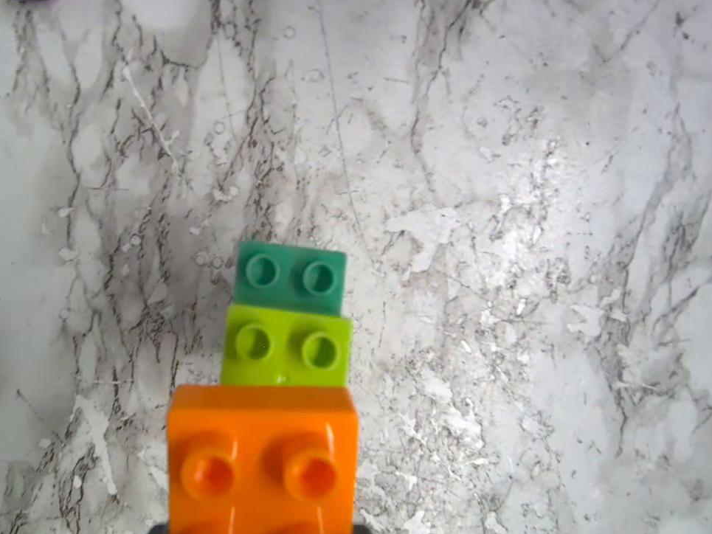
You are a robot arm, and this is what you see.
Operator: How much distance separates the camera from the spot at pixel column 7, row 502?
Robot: 20cm.
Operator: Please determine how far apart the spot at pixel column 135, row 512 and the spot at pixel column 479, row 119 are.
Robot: 24cm.
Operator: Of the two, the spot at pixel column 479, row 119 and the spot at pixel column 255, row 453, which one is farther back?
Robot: The spot at pixel column 479, row 119.
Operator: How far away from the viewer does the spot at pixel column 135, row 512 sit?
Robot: 22cm.
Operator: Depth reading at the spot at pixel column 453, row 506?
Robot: 25cm.
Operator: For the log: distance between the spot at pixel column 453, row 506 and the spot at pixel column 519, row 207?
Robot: 14cm.
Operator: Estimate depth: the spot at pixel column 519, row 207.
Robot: 25cm.
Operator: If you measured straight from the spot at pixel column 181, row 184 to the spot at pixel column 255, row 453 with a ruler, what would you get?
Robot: 17cm.
